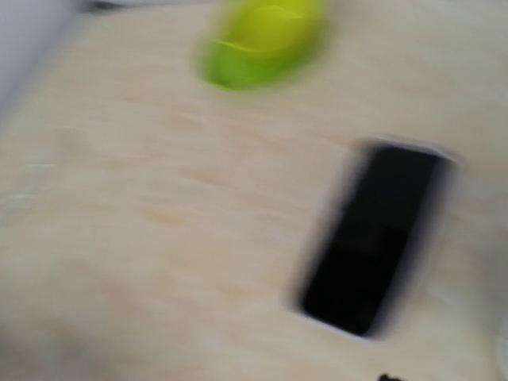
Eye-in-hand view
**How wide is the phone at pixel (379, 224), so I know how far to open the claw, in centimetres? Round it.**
6 centimetres.

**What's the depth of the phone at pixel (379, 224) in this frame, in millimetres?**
273 millimetres.

